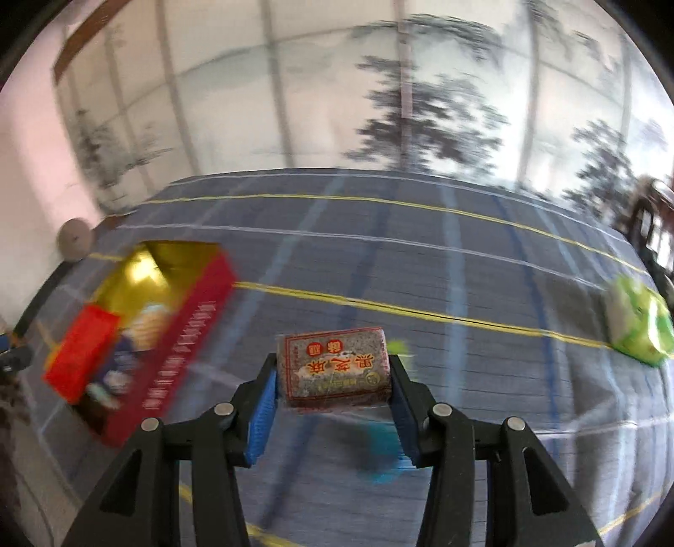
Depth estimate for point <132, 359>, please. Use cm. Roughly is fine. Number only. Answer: 17
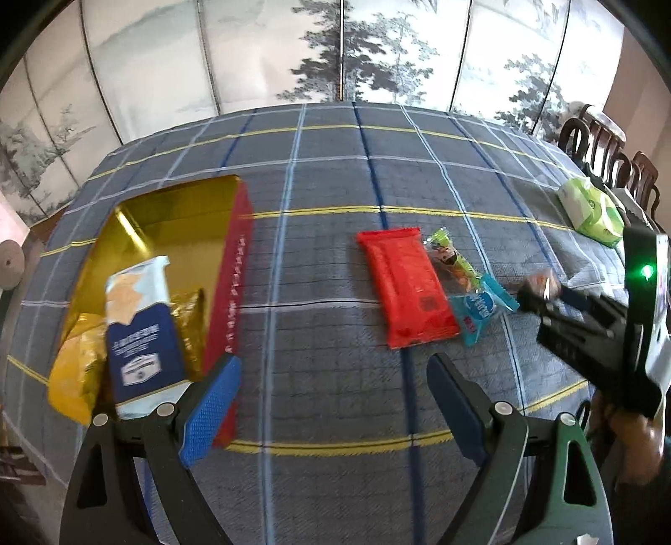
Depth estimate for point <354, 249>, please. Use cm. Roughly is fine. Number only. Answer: 23
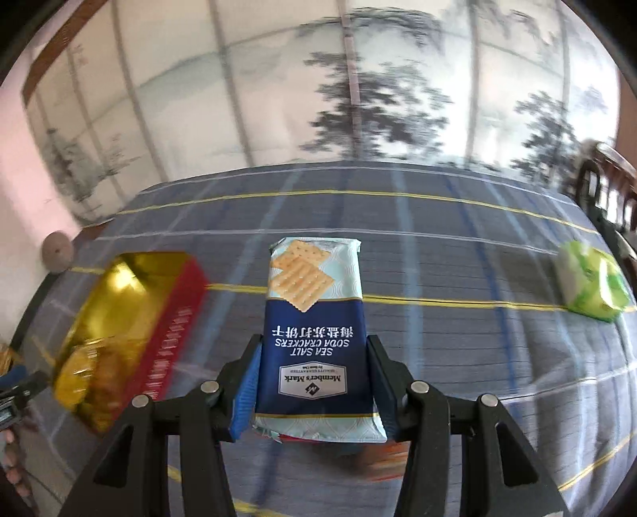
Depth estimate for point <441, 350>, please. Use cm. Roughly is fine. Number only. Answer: 19
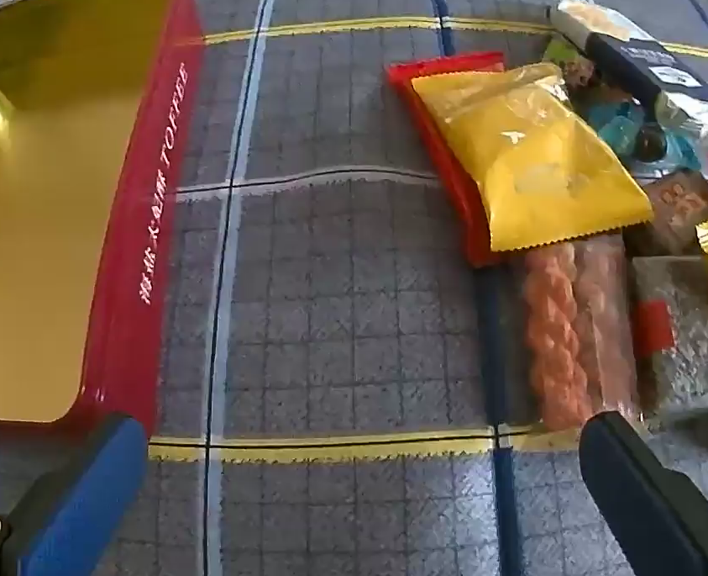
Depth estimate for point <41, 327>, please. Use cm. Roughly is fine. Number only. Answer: 20
